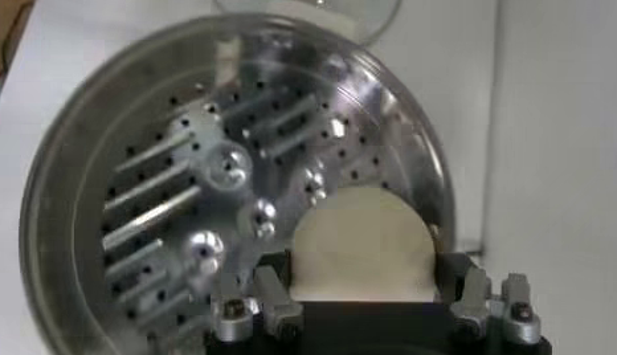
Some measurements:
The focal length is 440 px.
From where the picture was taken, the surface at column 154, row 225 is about 367 mm away.
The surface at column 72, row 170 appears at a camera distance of 333 mm.
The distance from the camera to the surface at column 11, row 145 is 501 mm.
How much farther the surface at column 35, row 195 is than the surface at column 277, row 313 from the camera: 138 mm.
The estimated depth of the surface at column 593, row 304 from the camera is 371 mm.
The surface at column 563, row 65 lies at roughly 474 mm from the camera.
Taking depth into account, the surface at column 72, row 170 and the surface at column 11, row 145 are 228 mm apart.
